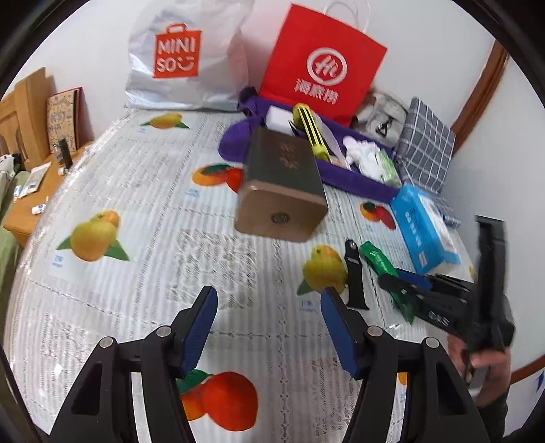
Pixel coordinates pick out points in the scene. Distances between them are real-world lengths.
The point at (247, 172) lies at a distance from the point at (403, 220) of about 28.1 centimetres.
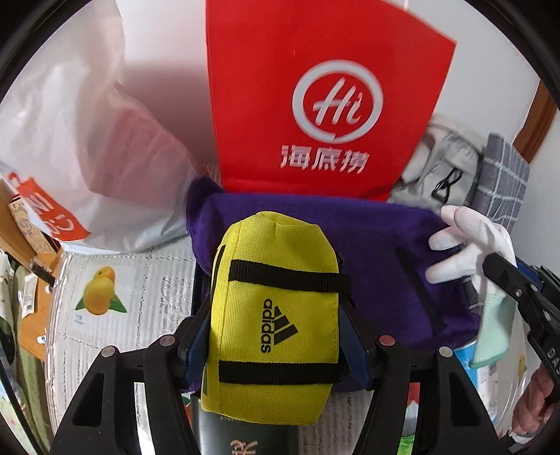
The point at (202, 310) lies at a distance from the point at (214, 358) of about 2.4 centimetres.
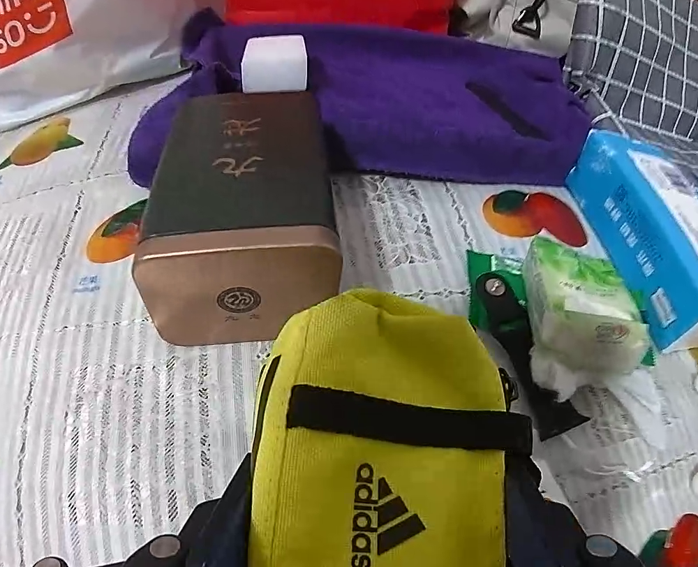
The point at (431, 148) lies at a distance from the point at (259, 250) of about 15.8 centimetres.
